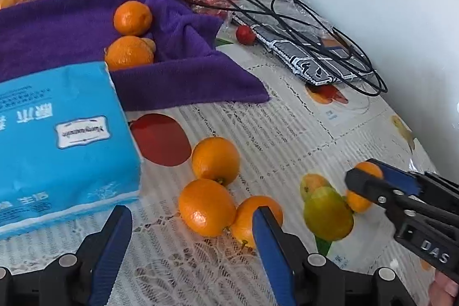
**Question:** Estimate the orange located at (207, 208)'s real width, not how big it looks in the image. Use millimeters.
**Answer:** 31 mm

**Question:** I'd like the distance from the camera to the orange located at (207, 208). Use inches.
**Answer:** 5.6 in

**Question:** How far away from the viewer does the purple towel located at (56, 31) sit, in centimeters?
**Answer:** 25.8 cm

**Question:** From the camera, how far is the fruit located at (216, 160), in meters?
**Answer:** 0.163 m

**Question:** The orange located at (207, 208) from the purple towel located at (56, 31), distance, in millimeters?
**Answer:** 276 mm

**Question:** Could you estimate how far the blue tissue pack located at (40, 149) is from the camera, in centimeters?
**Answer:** 10.5 cm

